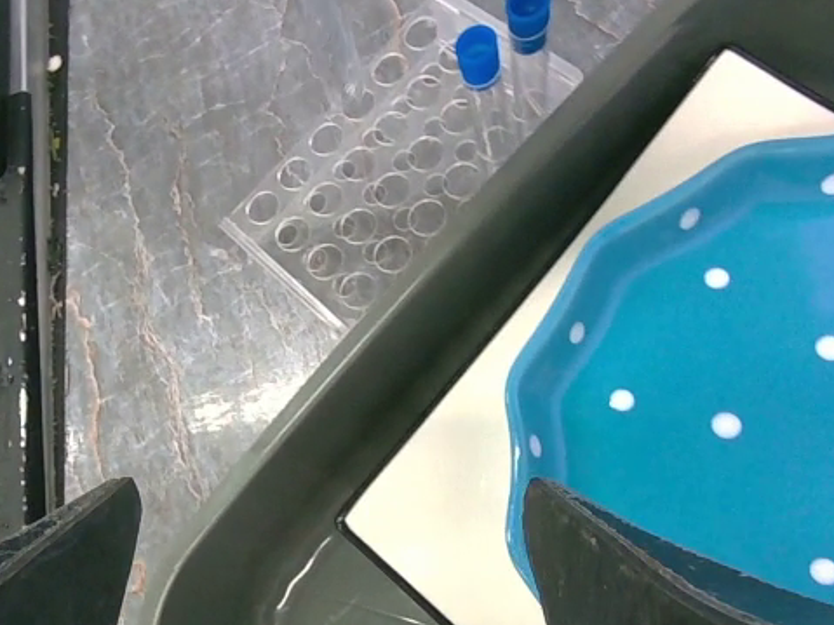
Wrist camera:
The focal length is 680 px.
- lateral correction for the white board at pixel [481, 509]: right
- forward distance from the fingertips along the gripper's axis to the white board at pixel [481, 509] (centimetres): 3.9
